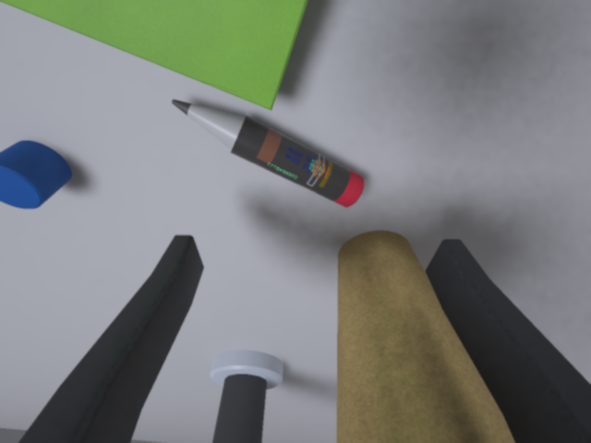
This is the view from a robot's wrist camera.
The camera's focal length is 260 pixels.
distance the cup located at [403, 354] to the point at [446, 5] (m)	0.134
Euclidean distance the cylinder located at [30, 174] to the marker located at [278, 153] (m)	0.117
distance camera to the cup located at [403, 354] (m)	0.110
